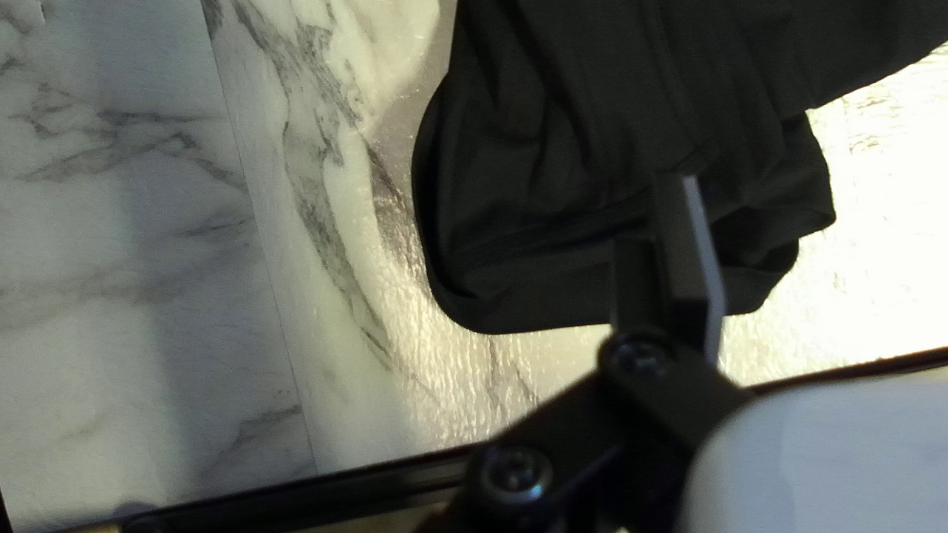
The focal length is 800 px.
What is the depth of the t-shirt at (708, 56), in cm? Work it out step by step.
Physical span ≈ 23.9 cm
Edge pixels: (450, 62), (929, 51)
Span in pixels = √((929 − 450)² + (62 − 51)²) = 479 px
Distance = focal length × physical span / span in pixels = 800 × 23.9 / 479 = 39.9 cm
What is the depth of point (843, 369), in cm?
43.3
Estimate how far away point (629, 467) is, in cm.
10.0
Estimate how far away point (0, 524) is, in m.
0.413
